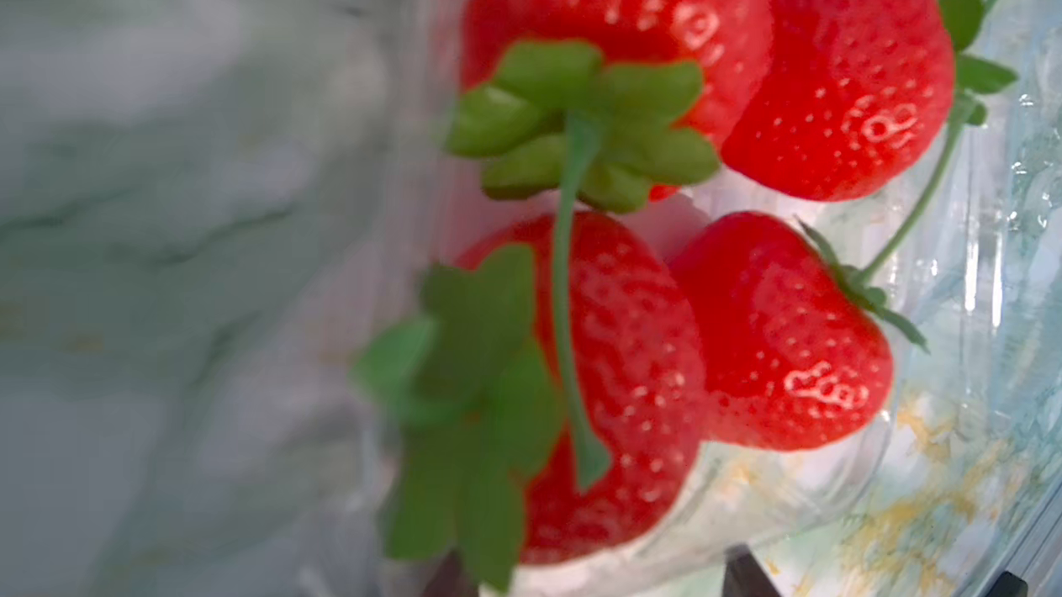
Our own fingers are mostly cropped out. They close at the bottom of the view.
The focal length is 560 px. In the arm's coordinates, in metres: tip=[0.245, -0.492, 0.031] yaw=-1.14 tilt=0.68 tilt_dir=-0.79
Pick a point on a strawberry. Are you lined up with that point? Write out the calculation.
Strawberry: pixel (799, 354)
Spot straight below the gripper: (545, 539)
Offset right in the picture: about 0.029 m
Offset up in the picture: about 0.037 m
Picture right, in the arm's axes = (cos(yaw), sin(yaw)) = (cos(-1.14), sin(-1.14)) = (0.418, -0.909)
Picture up, in the arm's axes = (-sin(yaw), cos(yaw)) = (0.909, 0.418)
Move = offset right * picture right + offset up * picture up = 0.029 * (0.418, -0.909) + 0.037 * (0.909, 0.418) = (0.046, -0.011) m
New position = tip + move = (0.245, -0.492) + (0.046, -0.011) = (0.291, -0.503) m
Distance to move = sqrt(0.046^2 + (-0.011)^2) = 0.047 m
Lined up (within 0.02 m)? 0.047 >= 0.02, so no
